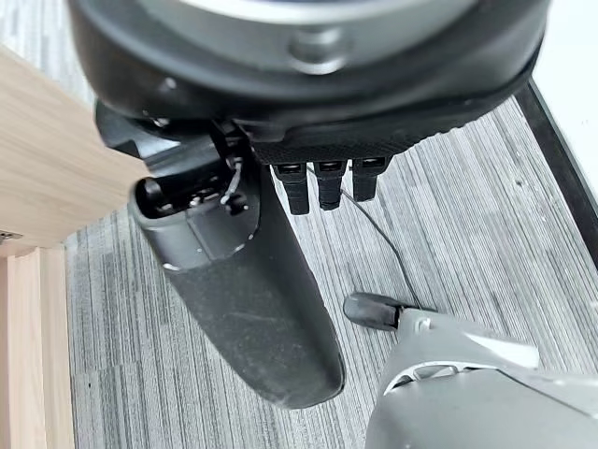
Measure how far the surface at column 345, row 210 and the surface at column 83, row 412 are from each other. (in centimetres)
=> 79.7 cm
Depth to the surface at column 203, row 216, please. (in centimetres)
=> 6.0 cm
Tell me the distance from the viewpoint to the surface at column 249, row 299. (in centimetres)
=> 7.1 cm
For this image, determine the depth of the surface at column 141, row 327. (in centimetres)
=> 70.2 cm
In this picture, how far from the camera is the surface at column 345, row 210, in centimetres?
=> 65.3 cm
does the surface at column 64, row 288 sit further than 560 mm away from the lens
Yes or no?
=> yes
